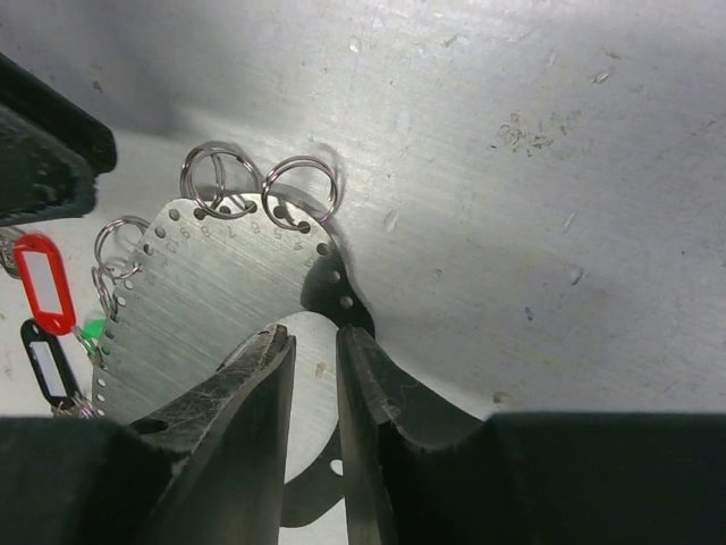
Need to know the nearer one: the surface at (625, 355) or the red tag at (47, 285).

Closer: the surface at (625, 355)

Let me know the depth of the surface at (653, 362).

14.3 cm, roughly.

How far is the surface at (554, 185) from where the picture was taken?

Roughly 13.3 cm from the viewpoint.

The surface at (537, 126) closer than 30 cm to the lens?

yes

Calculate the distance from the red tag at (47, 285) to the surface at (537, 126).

Around 20.4 cm, point to point.

